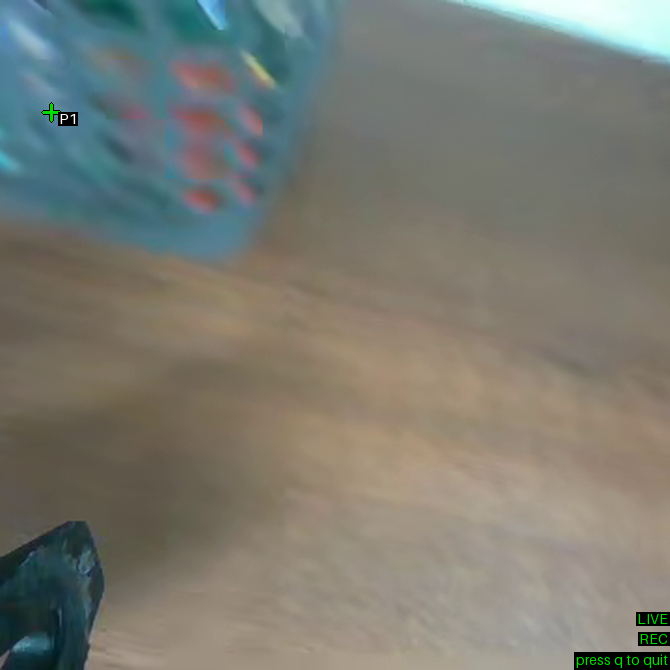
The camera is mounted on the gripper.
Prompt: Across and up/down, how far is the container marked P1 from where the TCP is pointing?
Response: Roughly 14.5 centimetres left and 5.1 centimetres up.

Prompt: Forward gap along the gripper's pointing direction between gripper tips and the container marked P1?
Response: About 19.1 centimetres along the axis.

